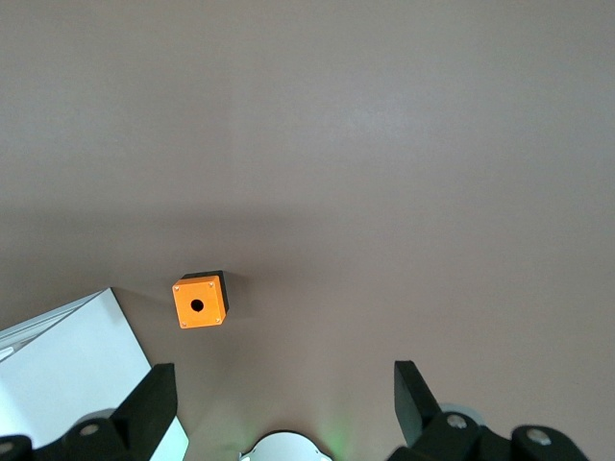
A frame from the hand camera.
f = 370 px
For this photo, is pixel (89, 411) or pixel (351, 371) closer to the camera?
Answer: I'd say pixel (89, 411).
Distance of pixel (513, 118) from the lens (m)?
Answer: About 0.616m from the camera.
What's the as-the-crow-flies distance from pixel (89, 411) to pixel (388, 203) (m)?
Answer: Just about 0.557m.
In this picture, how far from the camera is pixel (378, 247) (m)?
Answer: That's 0.664m.
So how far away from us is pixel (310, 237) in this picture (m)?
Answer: That's 0.662m.
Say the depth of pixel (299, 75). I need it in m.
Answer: It's about 0.606m away.
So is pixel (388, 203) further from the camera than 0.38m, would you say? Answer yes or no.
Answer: Yes
